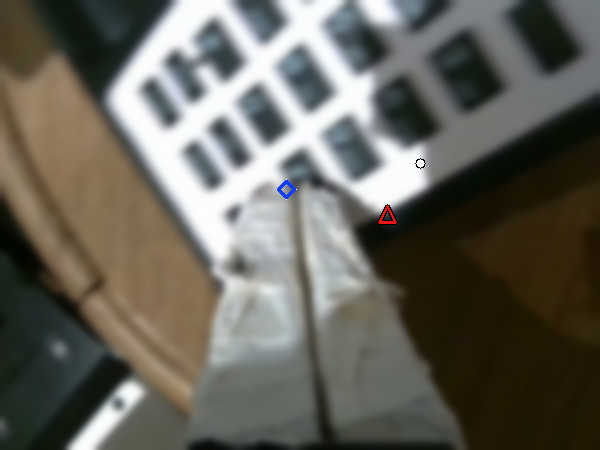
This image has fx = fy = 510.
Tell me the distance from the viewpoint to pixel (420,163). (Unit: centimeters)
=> 11.9
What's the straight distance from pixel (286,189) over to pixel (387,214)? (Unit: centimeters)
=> 2.6
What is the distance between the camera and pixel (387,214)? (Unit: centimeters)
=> 12.8
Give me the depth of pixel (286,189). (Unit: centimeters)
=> 12.3
